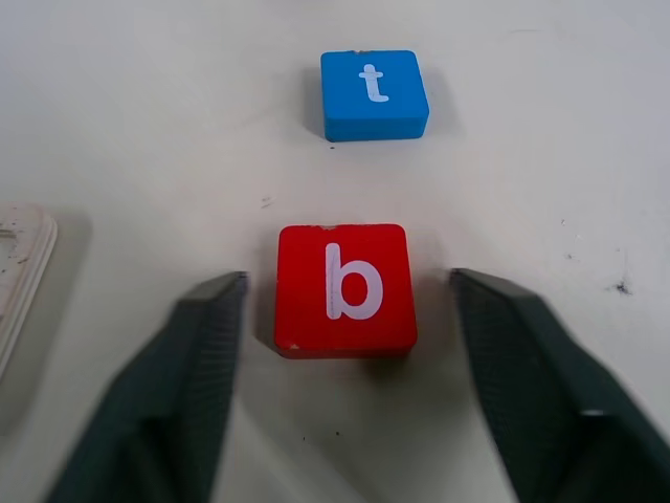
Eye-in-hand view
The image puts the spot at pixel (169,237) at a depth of 4.5 in.
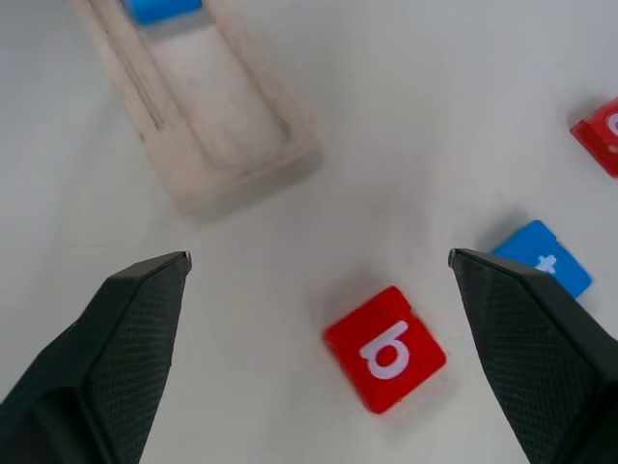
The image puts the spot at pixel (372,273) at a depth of 5.9 in.
